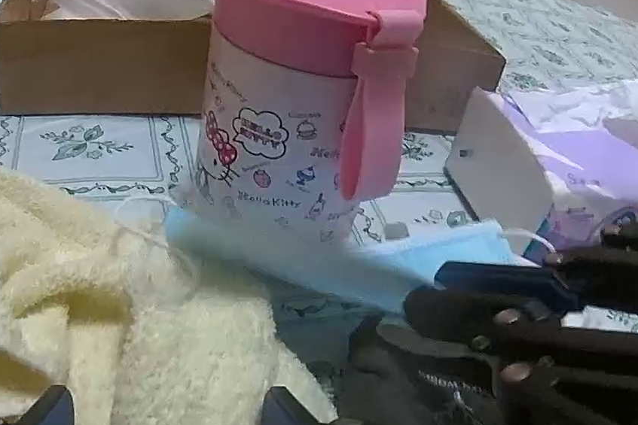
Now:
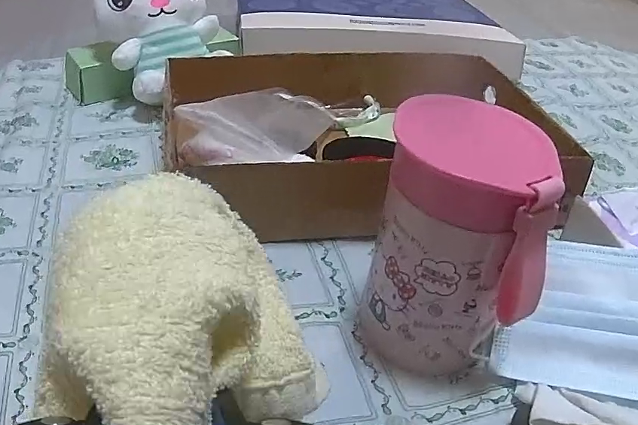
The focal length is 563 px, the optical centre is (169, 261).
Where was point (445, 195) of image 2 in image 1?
[260, 22]
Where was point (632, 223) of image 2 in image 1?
[542, 121]
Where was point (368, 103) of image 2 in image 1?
out of view
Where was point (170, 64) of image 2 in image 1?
out of view
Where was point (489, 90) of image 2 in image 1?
out of view
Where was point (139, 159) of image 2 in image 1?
out of view
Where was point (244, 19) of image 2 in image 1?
out of view
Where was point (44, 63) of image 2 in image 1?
out of view
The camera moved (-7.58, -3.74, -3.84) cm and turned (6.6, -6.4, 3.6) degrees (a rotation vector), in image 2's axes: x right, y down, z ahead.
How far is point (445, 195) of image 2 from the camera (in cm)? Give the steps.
Match in image 1: (260, 22)
Lens distortion: too large to triangulate
Depth ≈ 23.3 cm
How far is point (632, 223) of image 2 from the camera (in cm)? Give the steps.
Match in image 1: (542, 121)
Lens distortion: too large to triangulate
Depth ≈ 27.7 cm
